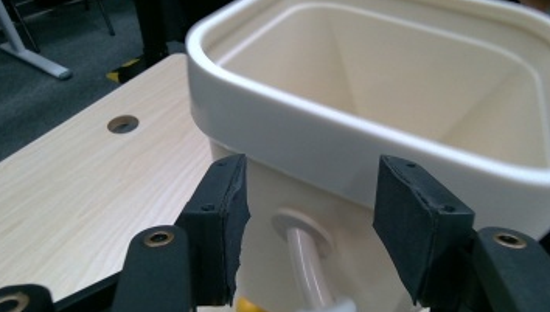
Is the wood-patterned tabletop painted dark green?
No, it is a light wood colour.
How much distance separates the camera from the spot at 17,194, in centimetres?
About 45.1 cm
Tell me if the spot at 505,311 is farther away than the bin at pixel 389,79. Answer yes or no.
No
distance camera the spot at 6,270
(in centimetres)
About 37.6 cm
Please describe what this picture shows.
A dark two-fingered gripper is positioned in front of an open, cream-coloured plastic container beside a light wooden tabletop, with a dark carpeted floor in the background.
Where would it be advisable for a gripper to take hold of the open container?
By its upper rim.
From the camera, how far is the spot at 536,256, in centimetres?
About 6.2 cm
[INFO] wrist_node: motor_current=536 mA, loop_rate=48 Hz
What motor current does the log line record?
536 mA
